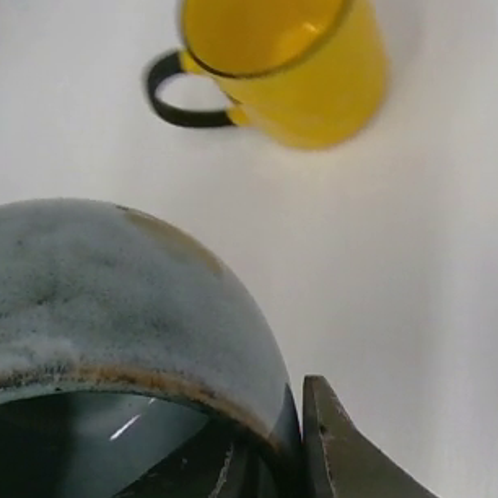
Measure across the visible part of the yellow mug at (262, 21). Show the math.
Physical size ≈ 9.8 cm
Opposite edges: (181, 7), (382, 42)
Apparent size = √((382 - 181)² + (42 - 7)²) = 204 px
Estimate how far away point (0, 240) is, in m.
0.106
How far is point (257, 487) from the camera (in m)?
0.113
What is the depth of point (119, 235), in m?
0.114
